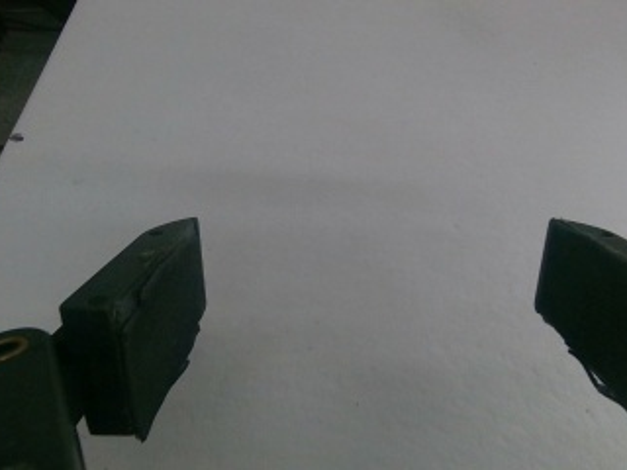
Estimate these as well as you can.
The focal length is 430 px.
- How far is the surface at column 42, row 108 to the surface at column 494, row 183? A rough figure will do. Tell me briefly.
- About 0.19 m apart.
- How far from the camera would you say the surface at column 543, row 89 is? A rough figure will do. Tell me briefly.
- Its depth is about 0.22 m.
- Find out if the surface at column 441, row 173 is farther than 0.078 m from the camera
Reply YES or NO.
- YES
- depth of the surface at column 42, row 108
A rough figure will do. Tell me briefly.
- Depth: 0.18 m.
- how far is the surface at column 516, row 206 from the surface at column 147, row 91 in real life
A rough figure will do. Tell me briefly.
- Around 0.17 m.
